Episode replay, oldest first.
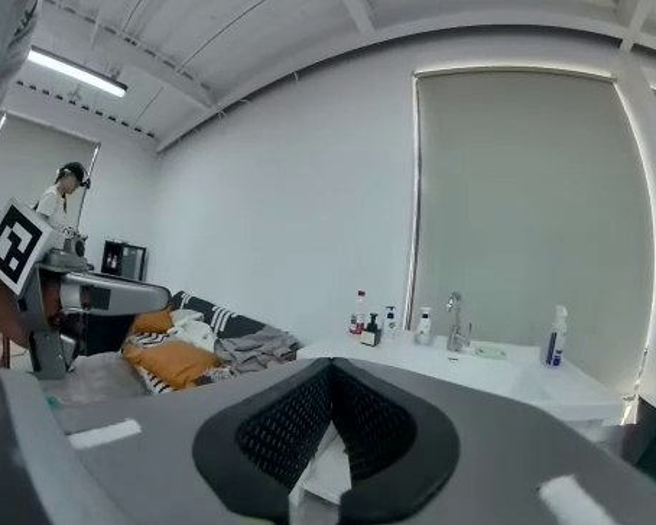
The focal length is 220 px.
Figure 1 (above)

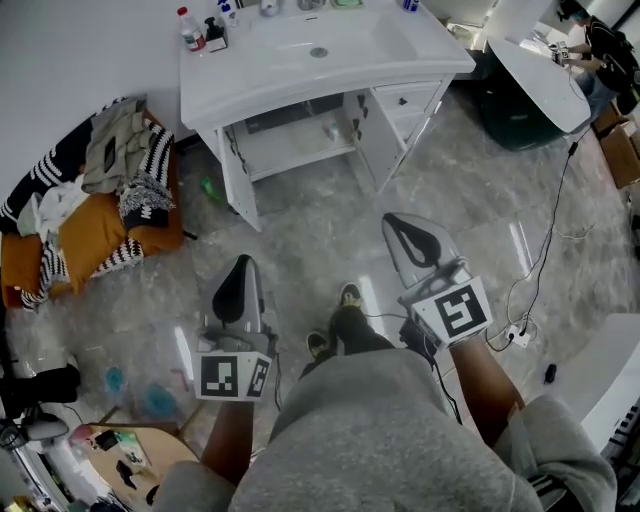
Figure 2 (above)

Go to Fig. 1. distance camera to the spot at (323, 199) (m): 1.32
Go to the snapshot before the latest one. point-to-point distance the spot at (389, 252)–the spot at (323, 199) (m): 0.53
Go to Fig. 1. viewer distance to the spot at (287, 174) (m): 1.49
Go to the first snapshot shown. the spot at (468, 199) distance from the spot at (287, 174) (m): 1.20
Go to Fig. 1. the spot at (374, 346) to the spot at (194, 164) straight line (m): 2.68
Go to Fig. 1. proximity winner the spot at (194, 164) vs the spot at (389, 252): spot at (389, 252)
